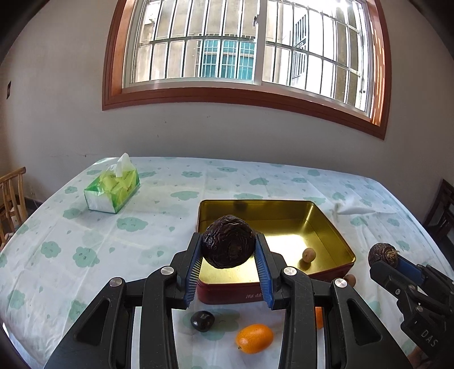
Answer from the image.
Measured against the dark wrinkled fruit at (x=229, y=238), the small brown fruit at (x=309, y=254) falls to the right in the image.
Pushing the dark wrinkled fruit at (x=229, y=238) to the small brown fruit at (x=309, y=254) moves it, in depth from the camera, farther
